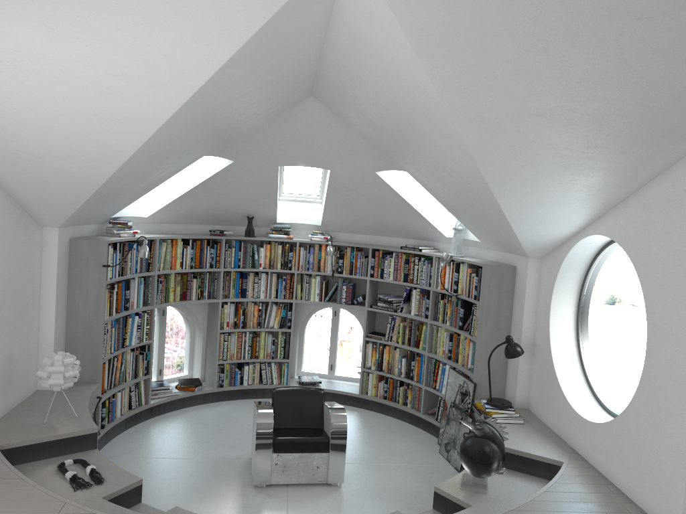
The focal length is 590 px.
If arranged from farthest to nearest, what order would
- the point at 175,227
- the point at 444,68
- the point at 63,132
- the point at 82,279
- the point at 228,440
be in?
the point at 175,227, the point at 228,440, the point at 82,279, the point at 63,132, the point at 444,68

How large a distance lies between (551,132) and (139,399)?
5.18 meters

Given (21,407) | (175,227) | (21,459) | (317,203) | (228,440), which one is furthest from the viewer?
(317,203)

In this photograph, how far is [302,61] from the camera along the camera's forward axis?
12.8ft

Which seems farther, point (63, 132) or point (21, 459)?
point (21, 459)

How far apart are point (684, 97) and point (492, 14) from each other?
1290 millimetres

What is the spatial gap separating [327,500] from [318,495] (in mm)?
110

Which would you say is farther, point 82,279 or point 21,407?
point 82,279

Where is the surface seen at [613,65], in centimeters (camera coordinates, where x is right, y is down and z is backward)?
(132, -84, -289)

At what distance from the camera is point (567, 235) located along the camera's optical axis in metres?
5.08

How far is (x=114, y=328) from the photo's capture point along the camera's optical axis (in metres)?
5.95

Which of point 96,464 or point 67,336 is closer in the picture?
point 96,464

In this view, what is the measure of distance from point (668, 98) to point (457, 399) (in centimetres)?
397

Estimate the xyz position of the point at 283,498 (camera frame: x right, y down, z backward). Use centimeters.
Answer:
(-51, 223, -510)

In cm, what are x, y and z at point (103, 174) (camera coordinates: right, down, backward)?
(-170, -46, -420)

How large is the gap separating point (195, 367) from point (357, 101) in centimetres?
454

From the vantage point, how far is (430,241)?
23.9 ft

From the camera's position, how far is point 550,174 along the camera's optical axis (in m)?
4.01

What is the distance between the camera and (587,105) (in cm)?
321

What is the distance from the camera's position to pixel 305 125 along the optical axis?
5982 mm

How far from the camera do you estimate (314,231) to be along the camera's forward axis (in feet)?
24.8

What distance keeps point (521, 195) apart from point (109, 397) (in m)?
4.45

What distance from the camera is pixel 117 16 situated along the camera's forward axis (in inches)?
104
